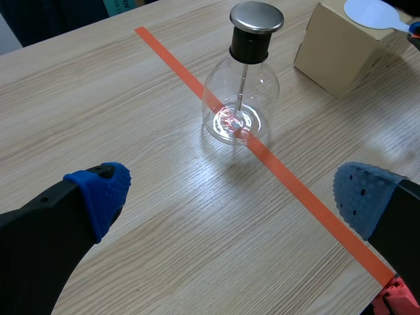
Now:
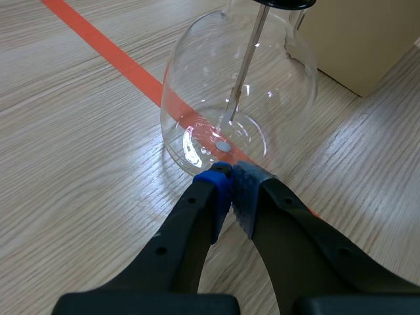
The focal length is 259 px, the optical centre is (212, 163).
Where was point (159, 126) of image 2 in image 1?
[201, 113]
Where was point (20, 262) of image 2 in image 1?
[135, 169]
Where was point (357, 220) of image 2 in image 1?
[307, 170]
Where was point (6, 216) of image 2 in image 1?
[129, 149]
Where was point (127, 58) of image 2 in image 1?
[187, 72]
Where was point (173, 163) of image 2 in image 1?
[207, 132]
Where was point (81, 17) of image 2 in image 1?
[162, 45]
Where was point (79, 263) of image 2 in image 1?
[159, 172]
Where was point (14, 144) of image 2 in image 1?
[130, 117]
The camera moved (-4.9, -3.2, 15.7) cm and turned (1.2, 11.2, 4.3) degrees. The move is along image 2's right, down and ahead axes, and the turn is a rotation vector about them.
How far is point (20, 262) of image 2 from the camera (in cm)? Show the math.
Match in image 1: (135, 169)
Lens distortion: small
With the camera's turn undone = (135, 169) rotated by (-1.2, -11.2, -4.3) degrees = (77, 183)
Parallax in y = 183 - 262 = -79 px
Pixels from centre = 183 - 163 = 20 px
Depth = (focal length · move down - pixels from centre · move ahead) / parallax = (259 · (-3.2) - 20 · 15.7) / (-79) = (-828.8 - 314) / (-79) = -1142.8 / (-79) = 14.5 cm
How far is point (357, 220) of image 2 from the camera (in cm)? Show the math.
Match in image 1: (307, 170)
Lens distortion: small
With the camera's turn undone = (307, 170) rotated by (-1.2, -11.2, -4.3) degrees = (253, 170)
Parallax in x = 253 - 357 = -104 px
Pixels from centre = 253 - 212 = 41 px
Depth = (focal length · move right - pixels from centre · move ahead) / parallax = (259 · (-4.9) - 41 · 15.7) / (-104) = (-1269.1 - 643.7) / (-104) = -1912.8 / (-104) = 18.4 cm
